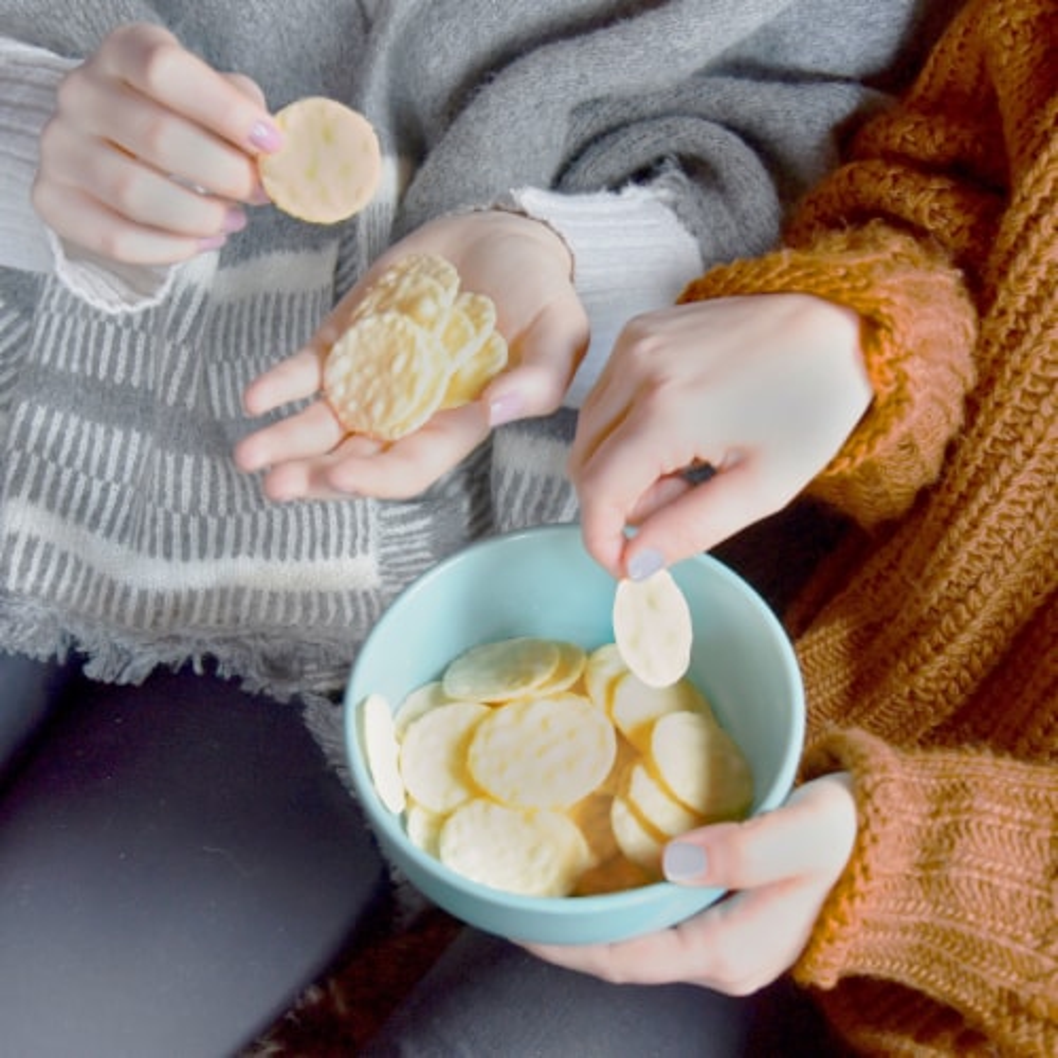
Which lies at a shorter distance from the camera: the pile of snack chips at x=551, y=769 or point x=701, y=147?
Closer: the pile of snack chips at x=551, y=769

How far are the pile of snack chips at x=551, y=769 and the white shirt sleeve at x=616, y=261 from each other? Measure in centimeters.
Roughly 26 cm.

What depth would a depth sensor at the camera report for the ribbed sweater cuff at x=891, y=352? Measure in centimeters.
Around 70 cm.

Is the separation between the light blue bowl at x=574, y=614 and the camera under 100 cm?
yes

